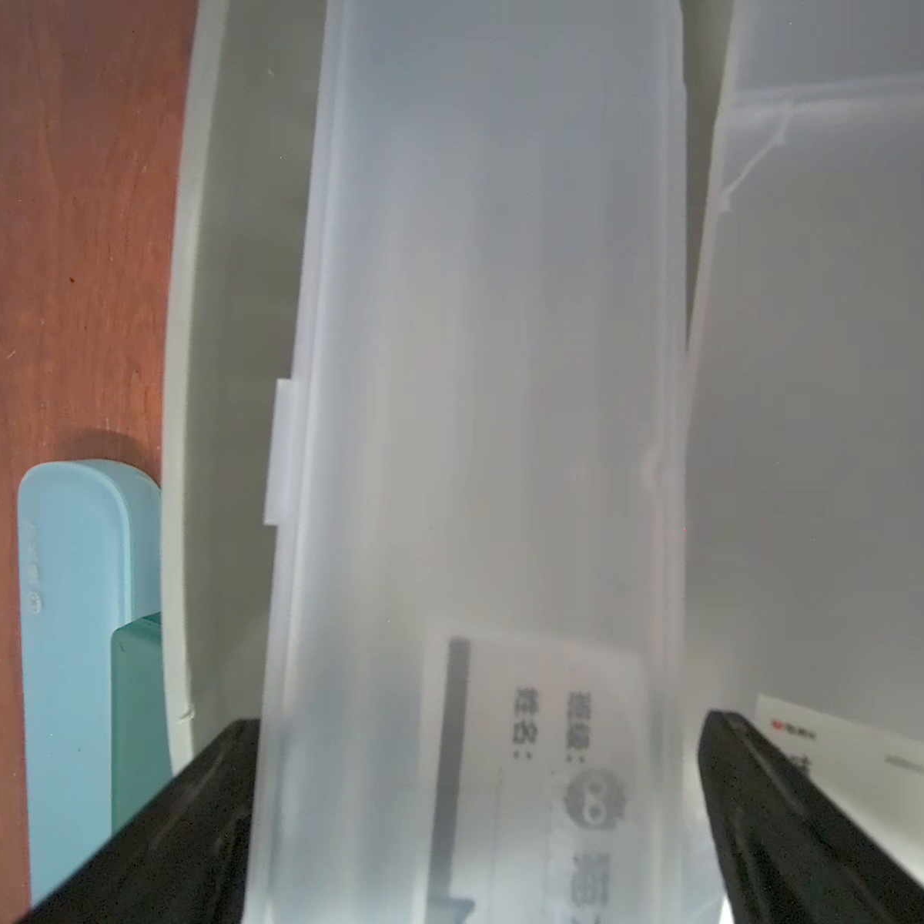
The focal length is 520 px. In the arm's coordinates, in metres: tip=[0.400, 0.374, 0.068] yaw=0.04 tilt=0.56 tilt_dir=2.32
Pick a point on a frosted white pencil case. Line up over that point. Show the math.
Frosted white pencil case: pixel (477, 321)
Where the gripper would land: (568, 649)
Error right in the image ≈ -0.007 m
Error up in the image ≈ 0.074 m
Image right, in the arm's axes = (cos(yaw), sin(yaw)) = (cos(0.04), sin(0.04)) = (0.999, 0.040)
Image up, in the arm's axes = (-sin(yaw), cos(yaw)) = (-0.040, 0.999)
Move = error right × image right + error up × image up = -0.007 × (0.999, 0.040) + 0.074 × (-0.040, 0.999) = (-0.010, 0.074) m
Target = tip + move = (0.400, 0.374) + (-0.010, 0.074) = (0.390, 0.448) m
Length of the move = √((-0.010)² + 0.074²) = 0.075 m
Lined up to begin with (within 0.02 m)? 0.075 ≥ 0.02, so no
